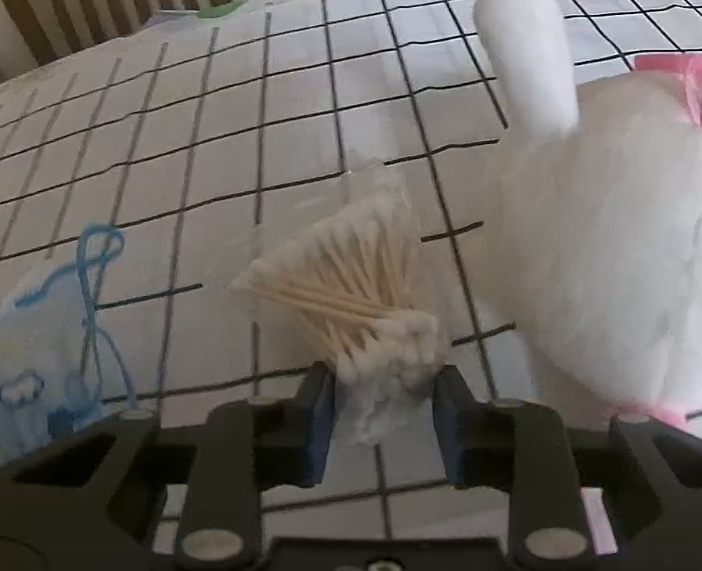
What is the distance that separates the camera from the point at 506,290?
0.15 m

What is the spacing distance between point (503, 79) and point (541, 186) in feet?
0.09

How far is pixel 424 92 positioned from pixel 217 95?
0.400 ft

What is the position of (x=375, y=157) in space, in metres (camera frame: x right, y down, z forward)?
(0.011, -0.057, 0.257)

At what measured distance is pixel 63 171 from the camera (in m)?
0.31

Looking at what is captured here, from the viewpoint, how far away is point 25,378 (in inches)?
6.48

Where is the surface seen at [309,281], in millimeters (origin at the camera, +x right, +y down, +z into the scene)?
(-12, -1, 169)

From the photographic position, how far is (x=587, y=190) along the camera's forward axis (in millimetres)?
120

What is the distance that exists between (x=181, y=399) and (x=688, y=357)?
0.537 feet

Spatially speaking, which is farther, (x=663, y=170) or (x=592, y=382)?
(x=592, y=382)

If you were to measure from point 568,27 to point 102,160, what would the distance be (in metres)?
0.28

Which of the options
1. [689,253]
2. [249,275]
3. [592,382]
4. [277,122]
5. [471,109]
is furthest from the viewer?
[277,122]

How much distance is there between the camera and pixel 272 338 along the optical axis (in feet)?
0.69

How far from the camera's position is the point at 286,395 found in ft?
0.64

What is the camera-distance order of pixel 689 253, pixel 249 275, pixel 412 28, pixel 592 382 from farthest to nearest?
pixel 412 28 > pixel 249 275 > pixel 592 382 > pixel 689 253

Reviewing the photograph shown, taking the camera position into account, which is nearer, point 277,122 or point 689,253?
point 689,253

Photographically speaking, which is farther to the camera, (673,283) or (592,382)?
(592,382)

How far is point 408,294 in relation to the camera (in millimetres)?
160

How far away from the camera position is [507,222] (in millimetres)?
142

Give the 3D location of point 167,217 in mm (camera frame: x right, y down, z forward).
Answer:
(-86, -31, 263)

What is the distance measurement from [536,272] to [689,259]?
0.04 m

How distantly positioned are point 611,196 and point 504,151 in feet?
0.12

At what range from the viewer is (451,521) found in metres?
0.16
